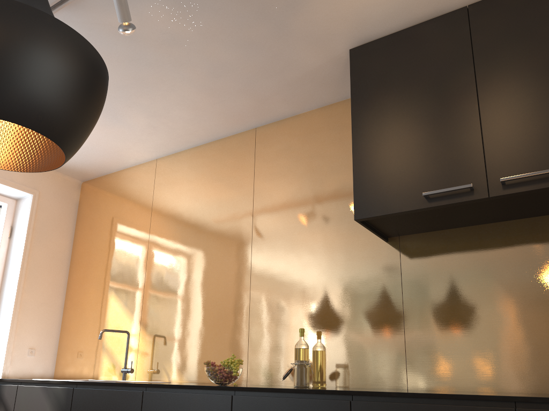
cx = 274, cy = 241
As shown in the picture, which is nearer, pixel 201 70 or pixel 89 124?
pixel 89 124

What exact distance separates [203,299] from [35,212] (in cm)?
195

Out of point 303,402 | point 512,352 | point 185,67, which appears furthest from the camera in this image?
point 185,67

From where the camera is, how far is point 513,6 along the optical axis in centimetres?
228

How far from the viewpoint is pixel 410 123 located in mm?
2424

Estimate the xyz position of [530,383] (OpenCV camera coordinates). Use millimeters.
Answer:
(1225, 685, 2269)

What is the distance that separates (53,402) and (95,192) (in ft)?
7.17

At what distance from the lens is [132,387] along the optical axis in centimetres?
274

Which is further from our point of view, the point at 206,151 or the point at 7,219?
the point at 7,219

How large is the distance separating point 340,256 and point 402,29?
1.35 meters

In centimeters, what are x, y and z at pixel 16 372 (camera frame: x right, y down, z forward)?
(-216, 111, 398)

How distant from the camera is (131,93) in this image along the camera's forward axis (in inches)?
128

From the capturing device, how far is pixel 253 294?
10.8ft

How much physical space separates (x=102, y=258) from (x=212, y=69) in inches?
84.8

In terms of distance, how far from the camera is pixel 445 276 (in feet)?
8.55

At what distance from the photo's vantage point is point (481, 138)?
86.9 inches

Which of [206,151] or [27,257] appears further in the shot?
[27,257]

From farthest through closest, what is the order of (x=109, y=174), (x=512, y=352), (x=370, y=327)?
(x=109, y=174) → (x=370, y=327) → (x=512, y=352)

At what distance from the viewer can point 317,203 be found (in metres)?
3.18

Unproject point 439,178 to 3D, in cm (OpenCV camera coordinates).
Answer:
(79, -30, 227)

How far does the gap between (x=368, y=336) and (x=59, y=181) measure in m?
3.37

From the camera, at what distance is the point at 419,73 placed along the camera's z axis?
2468 mm

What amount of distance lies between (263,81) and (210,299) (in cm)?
157
